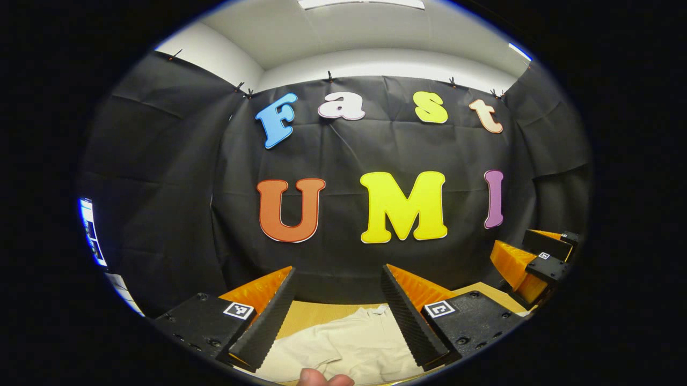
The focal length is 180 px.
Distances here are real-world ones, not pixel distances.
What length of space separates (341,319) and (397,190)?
0.58m

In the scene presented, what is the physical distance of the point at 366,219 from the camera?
61.1 centimetres

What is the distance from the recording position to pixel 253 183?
28.61 inches

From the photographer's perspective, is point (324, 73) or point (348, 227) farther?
point (324, 73)

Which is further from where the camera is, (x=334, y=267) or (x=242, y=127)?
(x=242, y=127)

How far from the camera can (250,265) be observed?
0.66 m

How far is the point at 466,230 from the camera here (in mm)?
541

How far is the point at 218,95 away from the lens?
626 mm

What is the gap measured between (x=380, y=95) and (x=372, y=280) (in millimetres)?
966

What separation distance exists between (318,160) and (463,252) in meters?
0.76

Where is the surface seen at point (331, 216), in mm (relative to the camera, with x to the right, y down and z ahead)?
(-40, 88, 640)

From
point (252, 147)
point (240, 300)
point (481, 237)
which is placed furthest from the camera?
point (252, 147)

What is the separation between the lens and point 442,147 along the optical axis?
616 mm

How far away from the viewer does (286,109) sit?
0.77 m

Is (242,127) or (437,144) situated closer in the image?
(437,144)

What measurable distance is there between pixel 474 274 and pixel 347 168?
31.33 inches

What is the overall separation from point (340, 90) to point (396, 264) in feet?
3.23

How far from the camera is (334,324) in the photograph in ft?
1.42

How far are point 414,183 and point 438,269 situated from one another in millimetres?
410

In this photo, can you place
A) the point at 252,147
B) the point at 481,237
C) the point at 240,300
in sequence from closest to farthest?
the point at 240,300 → the point at 481,237 → the point at 252,147

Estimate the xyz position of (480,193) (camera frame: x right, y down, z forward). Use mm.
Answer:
(584, -12, 555)

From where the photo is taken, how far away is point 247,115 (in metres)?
0.79

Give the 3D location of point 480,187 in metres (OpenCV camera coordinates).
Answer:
(0.586, -0.040, 0.560)
